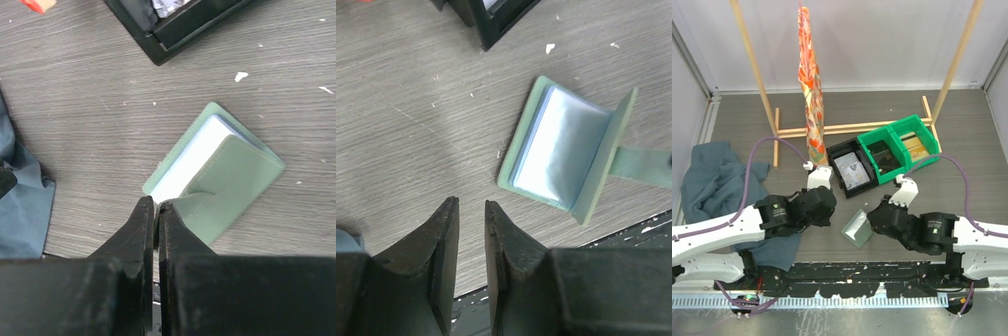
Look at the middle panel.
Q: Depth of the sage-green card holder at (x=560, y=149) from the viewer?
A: 28.1 cm
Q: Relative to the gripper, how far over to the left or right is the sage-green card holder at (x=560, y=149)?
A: 8.1 cm to the right
